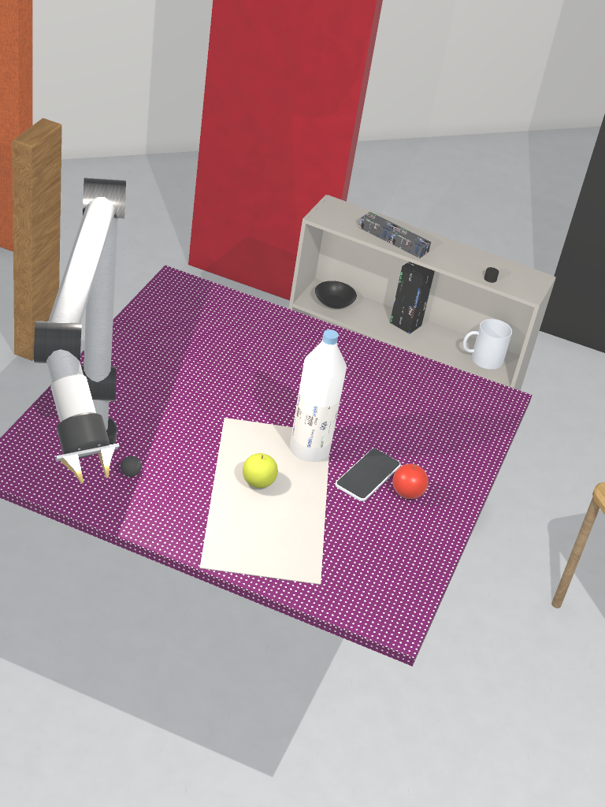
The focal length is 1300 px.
The ball at 131,466 has a depth from the camera of 2.6 m.
Relative to the camera, the bottle at 318,400 sits at a depth of 2.7 m.
Along the camera's viewing axis, the point at 302,436 is 2.7 m out.
